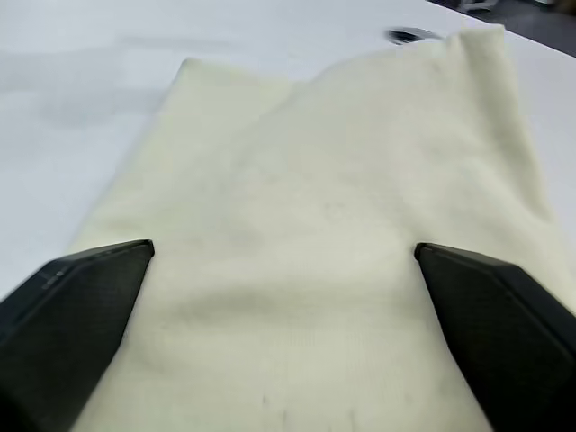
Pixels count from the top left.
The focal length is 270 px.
- Determine the distance from pixel [385, 182] to the spot near [332, 181].
- 2.1 cm.
- Pixel [275, 328] — depth?
- 8.2 cm.
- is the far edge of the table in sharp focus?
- no, it's a bit blurry
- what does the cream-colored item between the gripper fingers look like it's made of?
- fabric
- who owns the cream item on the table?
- can't tell from the photo
